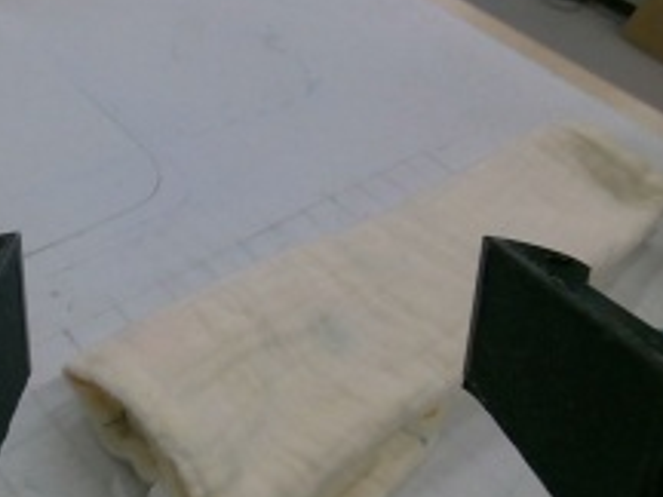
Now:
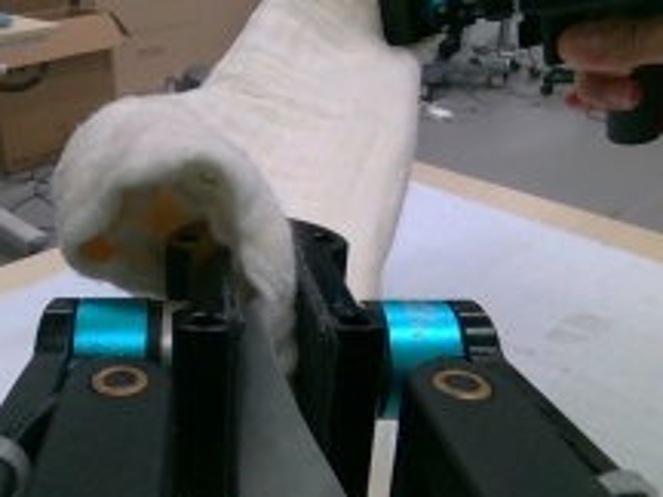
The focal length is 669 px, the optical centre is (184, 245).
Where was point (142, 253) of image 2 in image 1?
moved
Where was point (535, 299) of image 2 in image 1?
[475, 117]
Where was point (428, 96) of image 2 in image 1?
out of view
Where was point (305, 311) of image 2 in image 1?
on the gripper
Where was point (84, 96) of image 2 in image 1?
out of view
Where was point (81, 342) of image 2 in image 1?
on the gripper
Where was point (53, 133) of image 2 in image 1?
out of view
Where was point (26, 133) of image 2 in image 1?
out of view
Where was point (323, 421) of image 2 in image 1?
on the gripper
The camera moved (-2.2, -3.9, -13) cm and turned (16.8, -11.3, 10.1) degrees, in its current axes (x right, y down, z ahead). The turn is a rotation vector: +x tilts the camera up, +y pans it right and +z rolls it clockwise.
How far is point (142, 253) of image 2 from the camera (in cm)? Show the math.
Same point in image 1: it moved, so can't triangulate
Depth by eye ~ 12.0 cm
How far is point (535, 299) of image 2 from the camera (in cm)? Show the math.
Same point in image 1: (475, 117)
Lens distortion: small
Without the rotation = (475, 117) rotated by (-16.8, 11.3, -10.1) degrees = (626, 246)
Shift in x = 626 - 535 = 91 px
Pixels from centre = 626 - 184 = 442 px
Depth = (focal length * move right - pixels from centre * move ahead) / shift = (669 * (-2.2) - 442 * (-13)) / 91 = (-1471.8 - (-5746)) / 91 = 4274.2 / 91 = 47.0 cm
